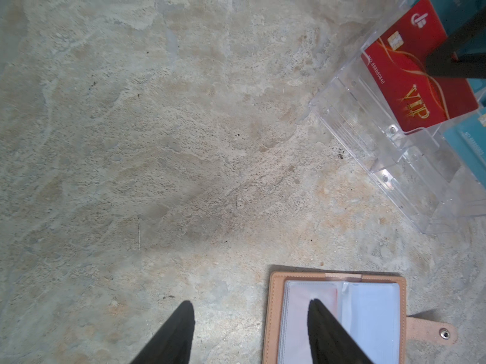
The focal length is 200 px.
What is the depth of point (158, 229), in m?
0.172
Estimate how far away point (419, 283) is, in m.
0.235
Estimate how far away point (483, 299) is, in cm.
25.7
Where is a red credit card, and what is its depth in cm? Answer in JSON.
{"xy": [425, 100], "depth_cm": 19.9}
